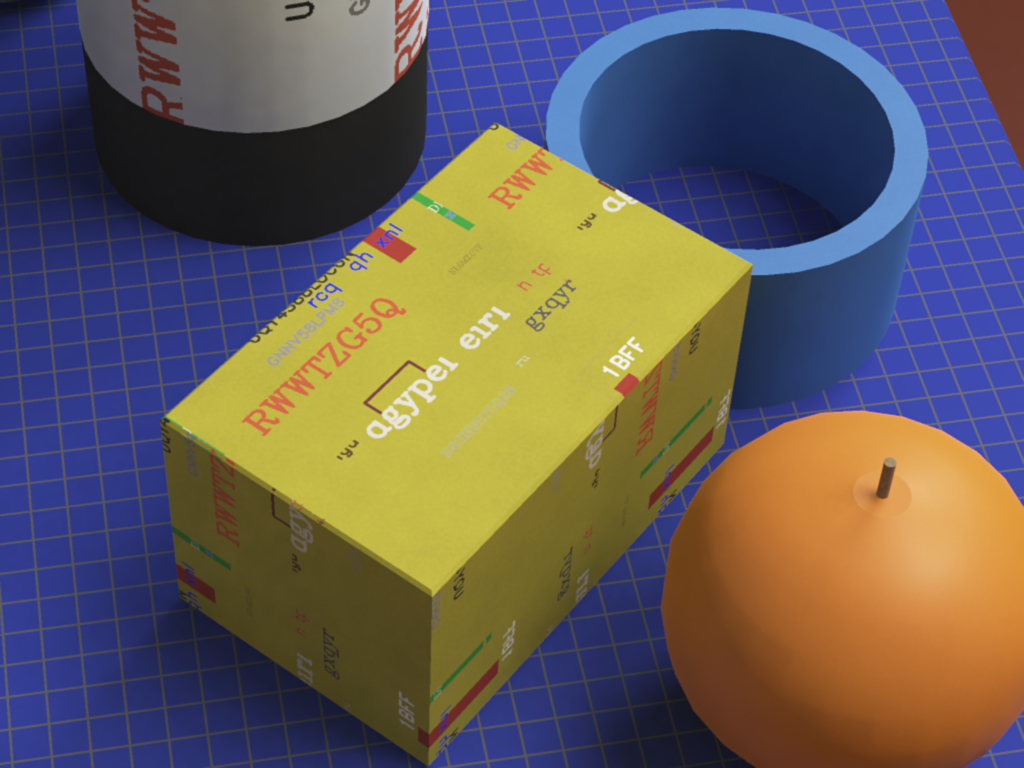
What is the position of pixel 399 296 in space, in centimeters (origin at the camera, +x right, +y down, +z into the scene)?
(-2.4, -1.9, 53.1)

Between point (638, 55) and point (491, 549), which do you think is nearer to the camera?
point (491, 549)

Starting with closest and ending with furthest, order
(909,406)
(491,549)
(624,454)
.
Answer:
(491,549)
(624,454)
(909,406)

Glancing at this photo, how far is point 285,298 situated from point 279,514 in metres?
0.13

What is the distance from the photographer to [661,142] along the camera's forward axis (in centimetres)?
64.2

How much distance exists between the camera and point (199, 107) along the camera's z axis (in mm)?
592

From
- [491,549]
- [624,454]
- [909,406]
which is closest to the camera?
[491,549]

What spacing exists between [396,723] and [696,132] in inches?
7.67

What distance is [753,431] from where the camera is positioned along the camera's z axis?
1.947ft

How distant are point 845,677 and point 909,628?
0.02m

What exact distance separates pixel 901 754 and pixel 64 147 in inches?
11.28

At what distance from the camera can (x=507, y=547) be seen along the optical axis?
19.77 inches

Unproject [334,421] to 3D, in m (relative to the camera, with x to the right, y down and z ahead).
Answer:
(-0.037, 0.008, 0.508)

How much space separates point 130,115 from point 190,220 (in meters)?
0.03

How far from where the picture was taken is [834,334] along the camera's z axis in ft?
1.93

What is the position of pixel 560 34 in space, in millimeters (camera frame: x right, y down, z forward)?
(13, -97, 683)

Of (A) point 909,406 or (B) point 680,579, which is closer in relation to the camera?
(B) point 680,579

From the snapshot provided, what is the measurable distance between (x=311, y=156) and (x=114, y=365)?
0.07 metres

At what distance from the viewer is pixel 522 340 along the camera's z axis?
524 mm

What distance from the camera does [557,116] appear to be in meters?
0.59

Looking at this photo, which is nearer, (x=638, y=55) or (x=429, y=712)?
(x=429, y=712)

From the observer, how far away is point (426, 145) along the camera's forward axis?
2.142 feet

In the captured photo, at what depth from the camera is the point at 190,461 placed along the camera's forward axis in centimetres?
51.0
